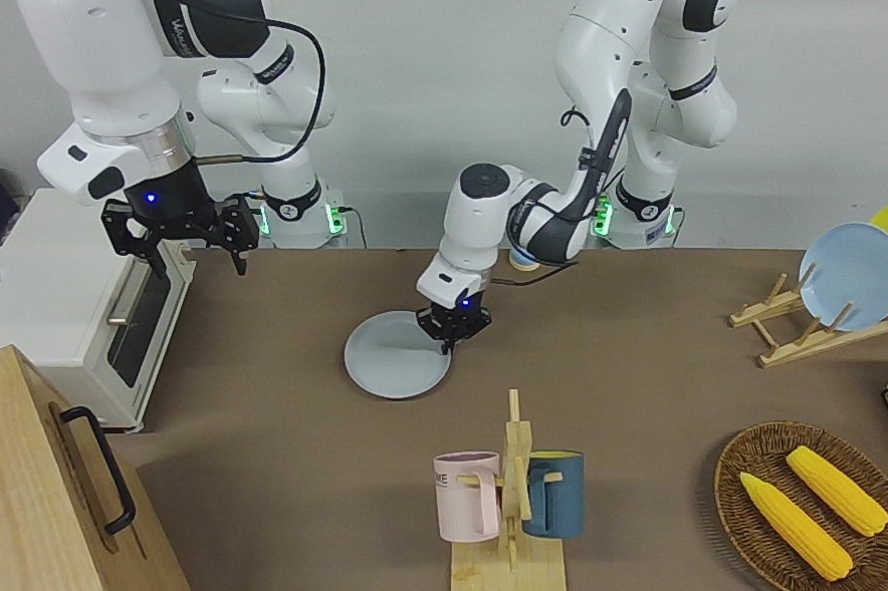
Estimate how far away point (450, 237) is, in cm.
87.7
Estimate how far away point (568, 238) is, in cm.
87.4
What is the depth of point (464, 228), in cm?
84.8
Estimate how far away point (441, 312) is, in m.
1.004
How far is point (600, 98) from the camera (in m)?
0.830
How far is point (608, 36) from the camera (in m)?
0.809
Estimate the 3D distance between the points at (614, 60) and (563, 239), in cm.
24.2
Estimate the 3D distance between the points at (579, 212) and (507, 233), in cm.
11.3
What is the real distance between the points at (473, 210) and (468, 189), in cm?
2.8
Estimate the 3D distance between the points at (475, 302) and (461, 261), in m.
0.099
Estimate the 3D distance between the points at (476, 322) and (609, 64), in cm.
43.9
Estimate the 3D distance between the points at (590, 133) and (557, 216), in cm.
11.9
